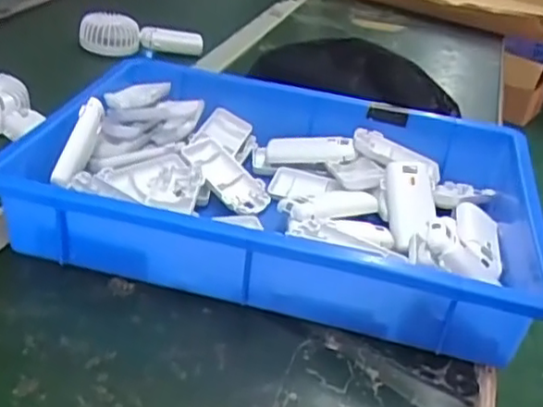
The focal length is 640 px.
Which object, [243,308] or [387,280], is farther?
[243,308]

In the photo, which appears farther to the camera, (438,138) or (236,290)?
(438,138)

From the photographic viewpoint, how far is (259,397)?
1.417 feet

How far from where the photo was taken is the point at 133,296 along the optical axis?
504mm

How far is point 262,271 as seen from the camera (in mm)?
471

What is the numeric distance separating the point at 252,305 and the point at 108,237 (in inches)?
4.82

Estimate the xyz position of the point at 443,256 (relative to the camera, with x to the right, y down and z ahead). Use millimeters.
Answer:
(126, 39, 472)

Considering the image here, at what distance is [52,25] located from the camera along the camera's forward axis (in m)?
1.017

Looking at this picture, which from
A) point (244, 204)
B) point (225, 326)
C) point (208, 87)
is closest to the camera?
point (225, 326)

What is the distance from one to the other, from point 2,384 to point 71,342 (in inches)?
2.13

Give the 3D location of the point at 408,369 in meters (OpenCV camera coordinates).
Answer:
(0.099, 0.120, 0.465)

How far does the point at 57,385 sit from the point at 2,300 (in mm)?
104

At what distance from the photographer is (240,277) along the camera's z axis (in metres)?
0.481

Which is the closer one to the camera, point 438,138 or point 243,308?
point 243,308

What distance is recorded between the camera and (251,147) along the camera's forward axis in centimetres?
72.0

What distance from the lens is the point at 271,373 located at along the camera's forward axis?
1.473 feet

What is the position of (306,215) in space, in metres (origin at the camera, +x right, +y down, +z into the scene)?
(0.031, 0.011, 0.570)

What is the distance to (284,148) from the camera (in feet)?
2.236

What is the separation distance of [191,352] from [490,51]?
3.348ft

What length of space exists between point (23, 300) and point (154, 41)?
2.157 ft

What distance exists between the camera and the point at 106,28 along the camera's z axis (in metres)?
1.048

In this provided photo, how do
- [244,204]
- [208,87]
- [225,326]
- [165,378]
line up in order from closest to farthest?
1. [165,378]
2. [225,326]
3. [244,204]
4. [208,87]

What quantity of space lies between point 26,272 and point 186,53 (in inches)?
25.54
